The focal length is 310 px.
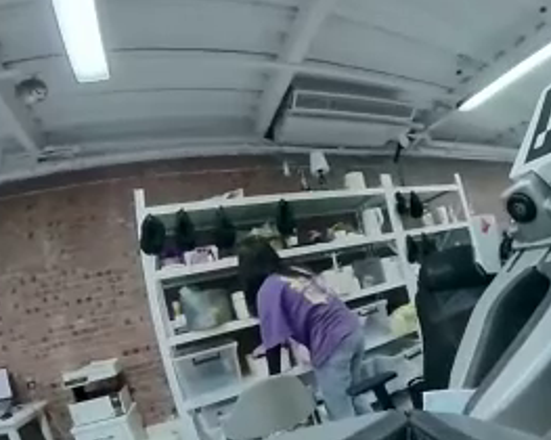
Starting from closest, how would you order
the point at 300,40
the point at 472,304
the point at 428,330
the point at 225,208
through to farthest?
the point at 472,304 < the point at 428,330 < the point at 300,40 < the point at 225,208

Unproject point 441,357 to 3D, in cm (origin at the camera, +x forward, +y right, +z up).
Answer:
(118.8, 70.1, -62.1)

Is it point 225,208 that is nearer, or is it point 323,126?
point 225,208

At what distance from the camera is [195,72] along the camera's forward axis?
103.60 inches

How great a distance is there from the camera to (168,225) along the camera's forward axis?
8.009 feet

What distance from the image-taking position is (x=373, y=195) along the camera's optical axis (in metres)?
2.85

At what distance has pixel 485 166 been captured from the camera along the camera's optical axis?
4181mm

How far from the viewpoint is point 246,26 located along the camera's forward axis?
2.21 m

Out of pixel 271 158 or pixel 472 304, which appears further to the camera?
pixel 271 158

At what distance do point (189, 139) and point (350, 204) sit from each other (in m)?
1.65

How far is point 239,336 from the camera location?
257.8 cm

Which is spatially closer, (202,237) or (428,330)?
(428,330)

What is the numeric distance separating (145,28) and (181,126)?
4.269 ft

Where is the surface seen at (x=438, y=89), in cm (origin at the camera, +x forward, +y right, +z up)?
(297.4, 162.5, 146.7)

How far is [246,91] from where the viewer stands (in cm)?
296.0

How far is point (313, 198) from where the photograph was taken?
8.644 ft

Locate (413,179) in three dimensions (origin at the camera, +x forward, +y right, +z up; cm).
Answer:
(372.1, 168.8, 55.2)

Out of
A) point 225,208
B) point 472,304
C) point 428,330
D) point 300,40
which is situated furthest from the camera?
point 225,208

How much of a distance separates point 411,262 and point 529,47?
7.827 ft

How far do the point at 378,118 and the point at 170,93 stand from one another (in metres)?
1.91

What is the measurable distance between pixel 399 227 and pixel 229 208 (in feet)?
4.89

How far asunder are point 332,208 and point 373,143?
1129 mm

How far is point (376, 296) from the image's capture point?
2747mm
